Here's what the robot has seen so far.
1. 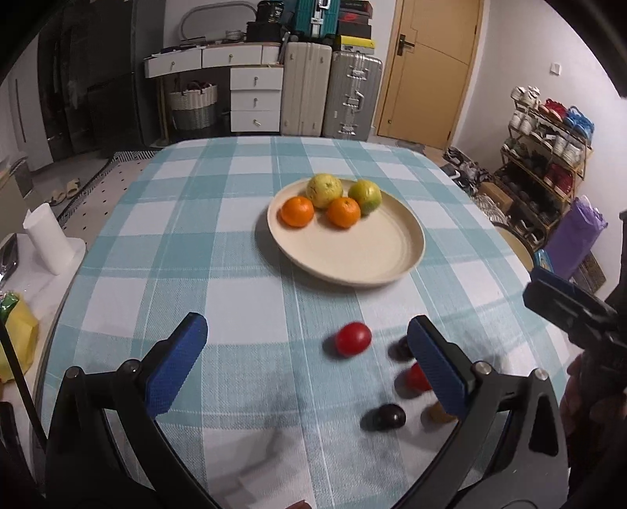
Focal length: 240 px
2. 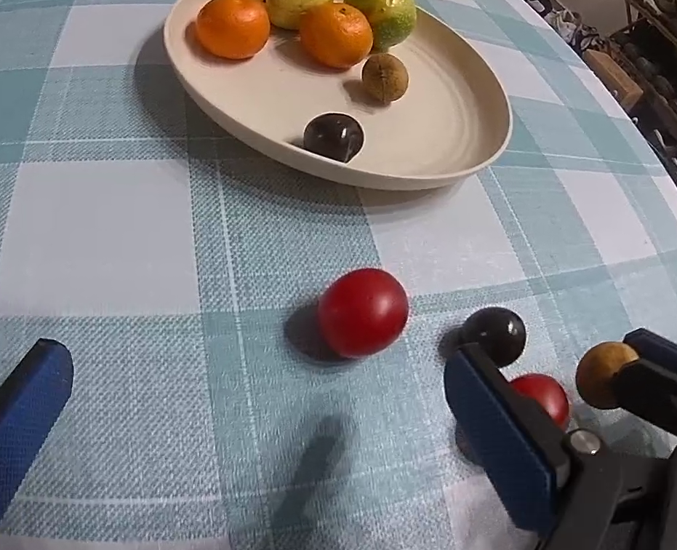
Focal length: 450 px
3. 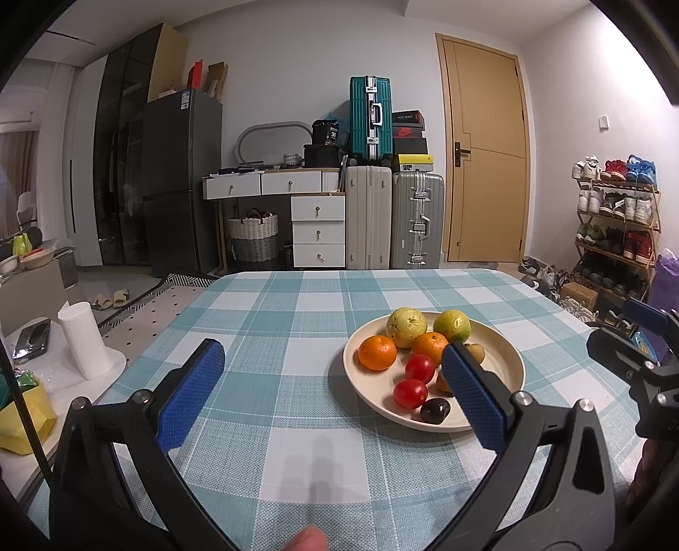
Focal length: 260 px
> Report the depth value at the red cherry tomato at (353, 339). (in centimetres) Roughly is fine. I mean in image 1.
Approximately 18 centimeters.
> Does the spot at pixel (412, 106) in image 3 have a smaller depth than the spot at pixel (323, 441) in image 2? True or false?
False.
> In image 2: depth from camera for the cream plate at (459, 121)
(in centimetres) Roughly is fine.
Approximately 25 centimeters.
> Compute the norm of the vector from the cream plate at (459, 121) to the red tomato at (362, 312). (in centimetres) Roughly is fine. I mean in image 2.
Approximately 16 centimeters.
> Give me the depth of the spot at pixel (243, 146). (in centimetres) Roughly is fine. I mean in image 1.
Approximately 49 centimeters.
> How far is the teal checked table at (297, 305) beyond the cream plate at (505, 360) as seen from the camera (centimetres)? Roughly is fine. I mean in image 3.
Approximately 19 centimeters.
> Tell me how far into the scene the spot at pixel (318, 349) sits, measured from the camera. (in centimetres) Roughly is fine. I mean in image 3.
Approximately 31 centimeters.
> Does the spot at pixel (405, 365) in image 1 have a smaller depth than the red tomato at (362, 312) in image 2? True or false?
False.
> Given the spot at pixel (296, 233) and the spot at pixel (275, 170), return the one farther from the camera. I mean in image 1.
The spot at pixel (275, 170).
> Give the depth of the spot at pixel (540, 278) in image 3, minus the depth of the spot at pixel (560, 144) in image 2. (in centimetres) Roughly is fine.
128 centimeters.
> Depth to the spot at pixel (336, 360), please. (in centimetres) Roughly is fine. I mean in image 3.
Approximately 29 centimeters.
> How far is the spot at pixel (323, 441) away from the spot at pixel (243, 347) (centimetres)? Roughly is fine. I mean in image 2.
Approximately 4 centimeters.
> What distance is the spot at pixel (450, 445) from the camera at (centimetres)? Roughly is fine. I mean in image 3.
Approximately 16 centimeters.
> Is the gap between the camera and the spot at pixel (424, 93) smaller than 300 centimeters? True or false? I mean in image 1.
True.
